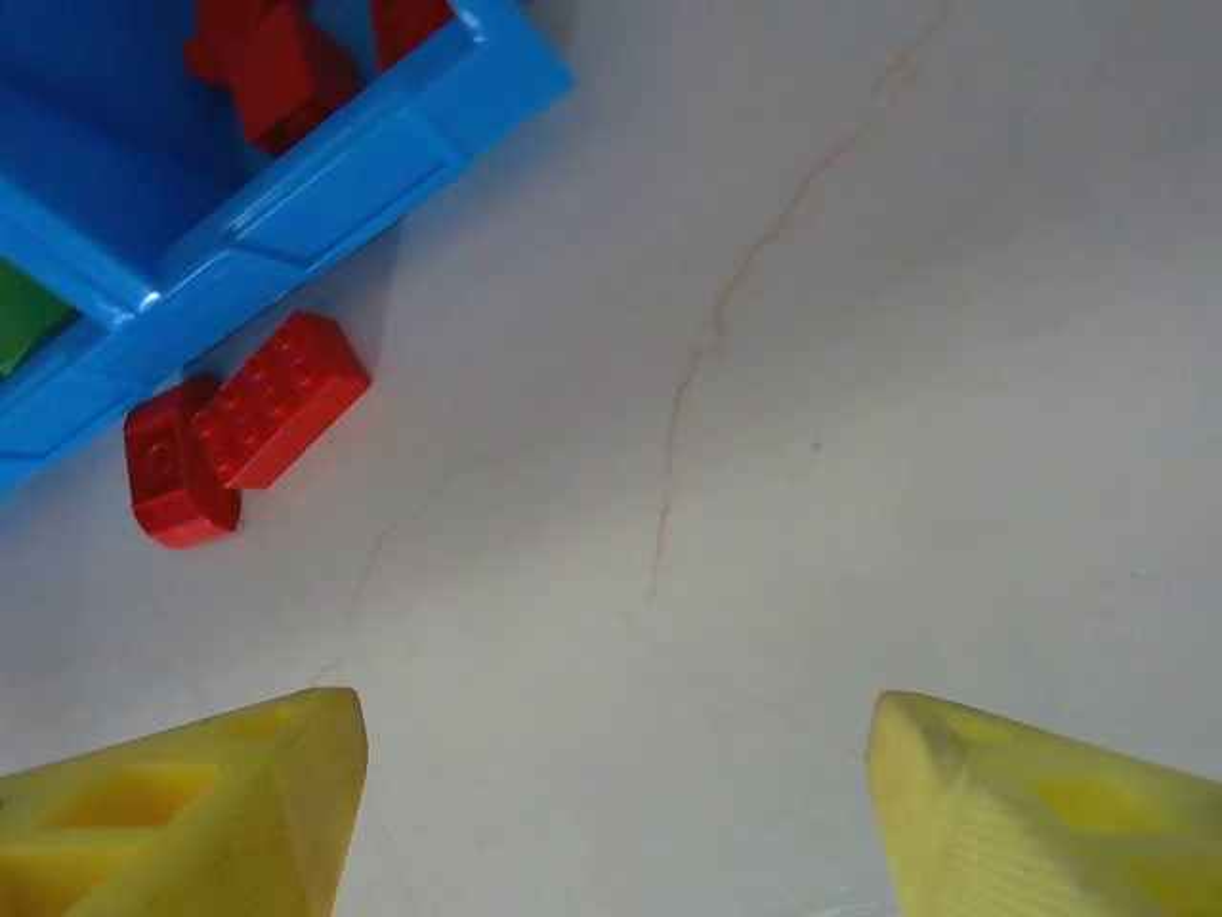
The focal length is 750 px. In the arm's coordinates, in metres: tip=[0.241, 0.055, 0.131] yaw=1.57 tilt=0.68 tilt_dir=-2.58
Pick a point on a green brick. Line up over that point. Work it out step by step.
Green brick: pixel (35, 314)
Spot straight below the gripper: (791, 621)
Error right in the picture ≈ -0.250 m
Error up in the picture ≈ 0.098 m
Picture right, in the arm's axes = (cos(yaw), sin(yaw)) = (cos(1.57), sin(1.57)) = (0.001, 1.000)
Picture up, in the arm's axes = (-sin(yaw), cos(yaw)) = (-1.000, 0.001)
Move = error right · picture right + error up · picture up = -0.250 · (0.001, 1.000) + 0.098 · (-1.000, 0.001) = (-0.098, -0.250) m
Goal = tip + move = (0.241, 0.055) + (-0.098, -0.250) = (0.143, -0.195) m
Length of the move = √((-0.098)² + (-0.250)²) = 0.269 m
Already lined up (within 0.02 m)? 0.269 ≥ 0.02, so no
